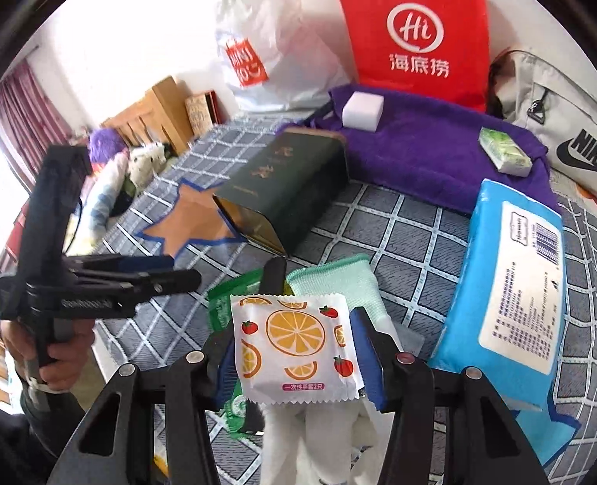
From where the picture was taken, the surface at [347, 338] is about 9.9 cm away.
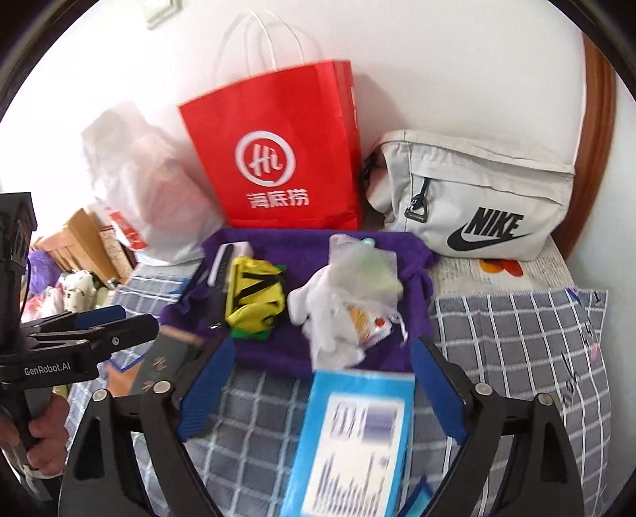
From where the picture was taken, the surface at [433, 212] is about 30.1 cm away.
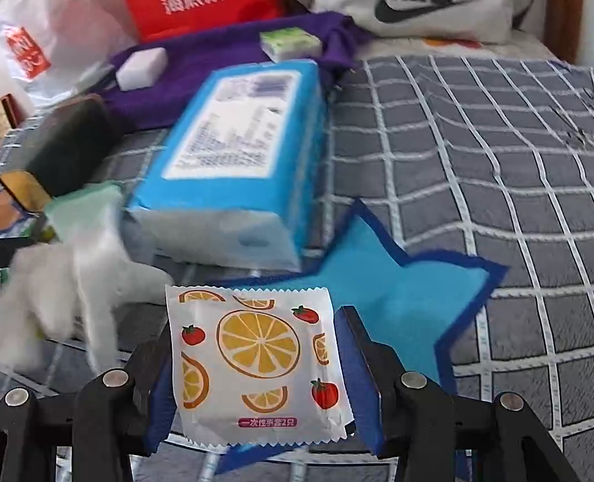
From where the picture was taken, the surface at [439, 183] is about 21.0 cm away.
